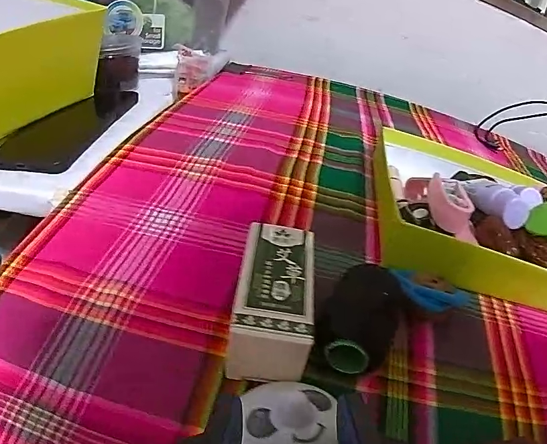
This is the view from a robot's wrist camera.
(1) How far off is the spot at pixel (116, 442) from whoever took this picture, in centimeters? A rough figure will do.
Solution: Roughly 13cm.
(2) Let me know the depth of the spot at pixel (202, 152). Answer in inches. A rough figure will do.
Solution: Depth: 12in.
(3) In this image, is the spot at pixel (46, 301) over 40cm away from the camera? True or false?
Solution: False
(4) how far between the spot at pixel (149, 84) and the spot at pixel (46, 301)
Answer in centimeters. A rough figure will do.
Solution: 34cm
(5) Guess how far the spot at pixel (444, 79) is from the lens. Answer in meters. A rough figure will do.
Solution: Depth: 0.64m.
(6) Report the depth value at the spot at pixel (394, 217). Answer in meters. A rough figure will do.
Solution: 0.23m, roughly.
